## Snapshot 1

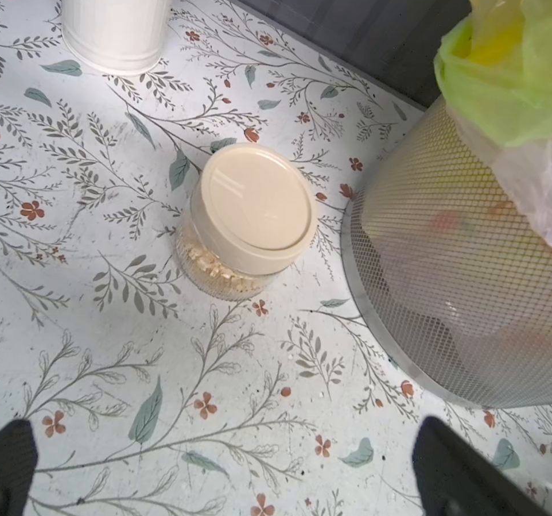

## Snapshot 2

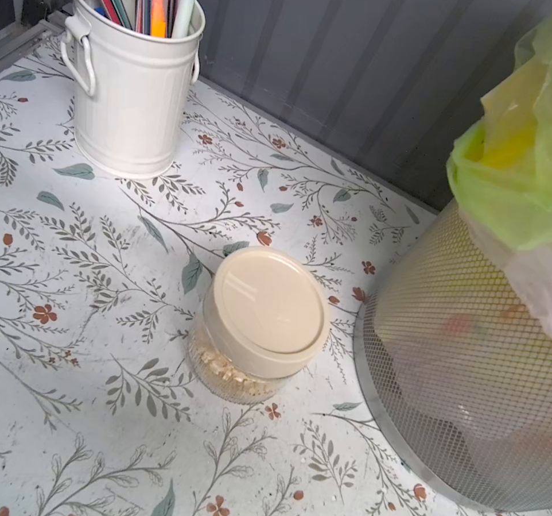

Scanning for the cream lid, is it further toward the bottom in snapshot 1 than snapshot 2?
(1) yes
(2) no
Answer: 2
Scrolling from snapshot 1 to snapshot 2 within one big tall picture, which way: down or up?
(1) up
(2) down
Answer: 1
